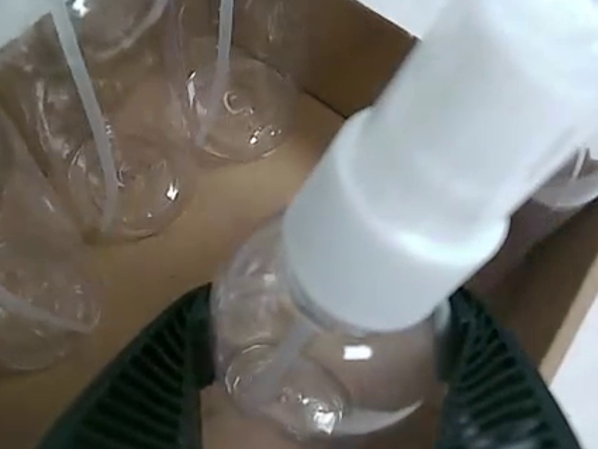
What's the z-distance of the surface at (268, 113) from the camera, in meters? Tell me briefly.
The surface at (268, 113) has a depth from the camera of 0.210 m.

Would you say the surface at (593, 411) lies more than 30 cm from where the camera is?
No

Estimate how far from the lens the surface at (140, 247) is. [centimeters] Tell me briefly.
The distance between the lens and the surface at (140, 247) is 19.4 cm.

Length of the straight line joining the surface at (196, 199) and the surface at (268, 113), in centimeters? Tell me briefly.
The 3D distance between the surface at (196, 199) and the surface at (268, 113) comes to 3.7 cm.

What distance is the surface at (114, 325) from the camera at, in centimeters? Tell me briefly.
In camera coordinates, the surface at (114, 325) has a depth of 18.4 cm.

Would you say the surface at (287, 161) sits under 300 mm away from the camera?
Yes

